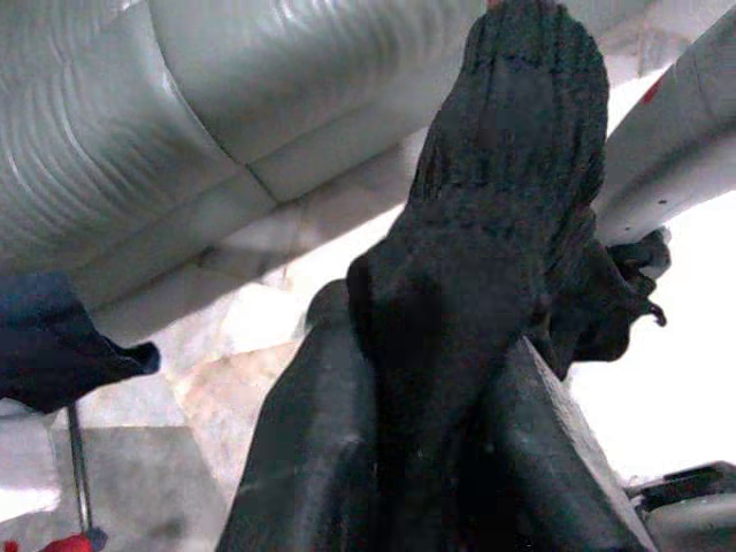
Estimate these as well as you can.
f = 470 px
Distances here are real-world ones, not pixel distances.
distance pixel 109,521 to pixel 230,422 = 11.8 inches
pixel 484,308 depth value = 2.4 inches
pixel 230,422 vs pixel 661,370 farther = Pixel 230,422
